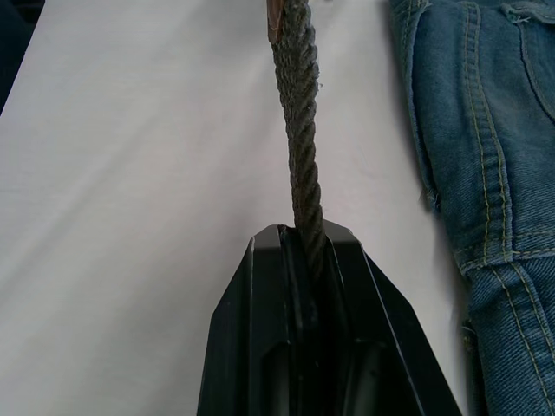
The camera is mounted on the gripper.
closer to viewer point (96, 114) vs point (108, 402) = Point (108, 402)
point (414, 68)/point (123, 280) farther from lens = Point (414, 68)
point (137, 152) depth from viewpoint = 197 mm
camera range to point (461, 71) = 216 mm
